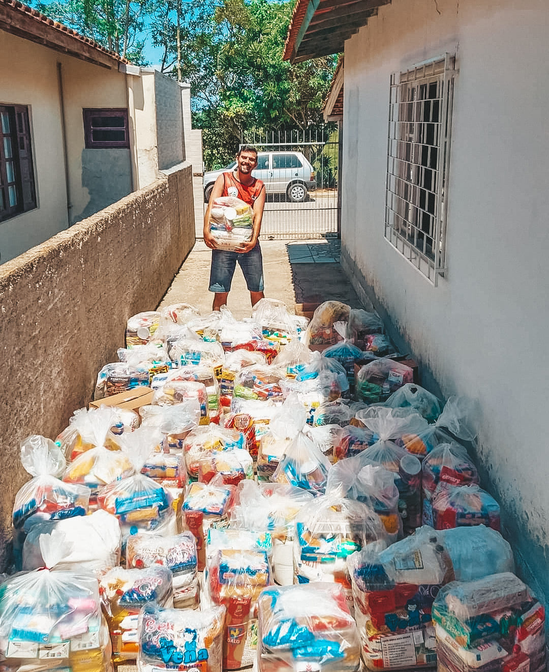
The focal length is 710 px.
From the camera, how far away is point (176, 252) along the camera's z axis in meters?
10.5

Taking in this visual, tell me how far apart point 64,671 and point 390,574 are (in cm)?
127

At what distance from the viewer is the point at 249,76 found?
25.2 meters

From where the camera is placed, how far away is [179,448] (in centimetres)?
424

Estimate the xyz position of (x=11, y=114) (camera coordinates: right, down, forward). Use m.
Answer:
(-3.11, -2.62, 8.43)

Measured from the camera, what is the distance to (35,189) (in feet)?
30.1

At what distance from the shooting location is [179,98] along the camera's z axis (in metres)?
14.0

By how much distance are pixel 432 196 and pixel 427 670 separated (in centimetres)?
368

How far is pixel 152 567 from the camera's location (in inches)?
118

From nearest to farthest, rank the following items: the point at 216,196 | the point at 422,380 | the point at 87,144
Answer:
the point at 422,380, the point at 216,196, the point at 87,144

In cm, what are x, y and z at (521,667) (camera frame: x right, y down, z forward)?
(86, 116, 249)

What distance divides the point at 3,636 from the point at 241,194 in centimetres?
477

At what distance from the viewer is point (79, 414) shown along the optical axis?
4043mm

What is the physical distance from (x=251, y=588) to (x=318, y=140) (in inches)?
877

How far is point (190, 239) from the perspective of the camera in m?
12.6

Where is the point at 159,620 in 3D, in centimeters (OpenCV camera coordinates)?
(-43, 107, 267)

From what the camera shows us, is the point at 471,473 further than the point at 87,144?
No

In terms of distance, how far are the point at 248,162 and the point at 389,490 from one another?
3.91 meters

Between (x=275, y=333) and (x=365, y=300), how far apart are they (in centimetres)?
217

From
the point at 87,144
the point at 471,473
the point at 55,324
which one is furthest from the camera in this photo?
the point at 87,144

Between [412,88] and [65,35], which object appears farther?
[65,35]

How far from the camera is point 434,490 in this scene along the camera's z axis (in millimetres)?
3514

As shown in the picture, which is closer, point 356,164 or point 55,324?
point 55,324
